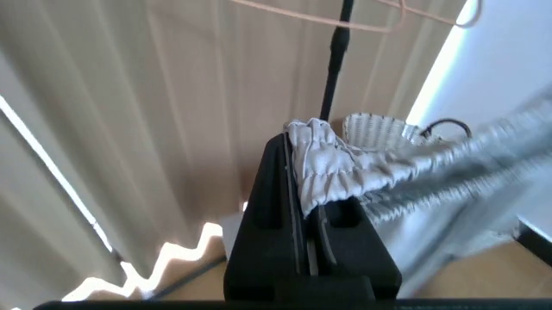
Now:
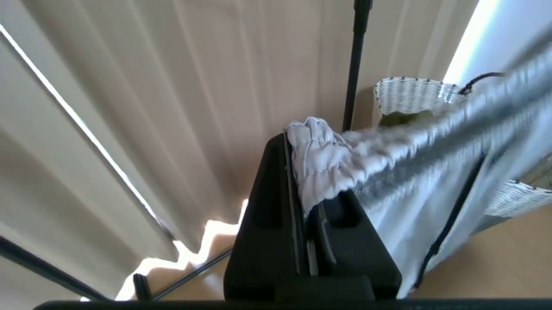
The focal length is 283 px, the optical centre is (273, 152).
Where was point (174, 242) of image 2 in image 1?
[122, 264]
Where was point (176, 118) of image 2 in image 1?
[139, 134]
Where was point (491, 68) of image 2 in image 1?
[447, 114]
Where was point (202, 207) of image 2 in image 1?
[158, 228]
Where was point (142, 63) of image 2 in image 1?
[109, 73]
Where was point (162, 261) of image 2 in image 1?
[107, 283]
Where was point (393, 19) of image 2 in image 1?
[365, 60]
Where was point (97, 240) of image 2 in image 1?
[28, 260]
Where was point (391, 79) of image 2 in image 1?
[359, 115]
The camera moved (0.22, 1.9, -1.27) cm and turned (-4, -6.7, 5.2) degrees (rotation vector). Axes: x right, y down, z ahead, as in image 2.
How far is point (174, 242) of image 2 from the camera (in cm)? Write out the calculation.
Same point in image 1: (122, 264)
Lens distortion: small
With the camera's turn undone = (122, 264) rotated by (4, 6.7, -5.2) degrees = (174, 247)
Parallax in y = 247 - 242 = 5 px, too small to triangulate
Estimated depth: about 95.4 cm
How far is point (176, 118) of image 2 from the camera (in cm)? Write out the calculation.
Same point in image 1: (139, 134)
Lens distortion: small
With the camera's turn undone = (139, 134) rotated by (4, 6.7, -5.2) degrees = (175, 126)
Parallax in y = 126 - 118 = 8 px, too small to triangulate
Estimated depth: about 66.4 cm
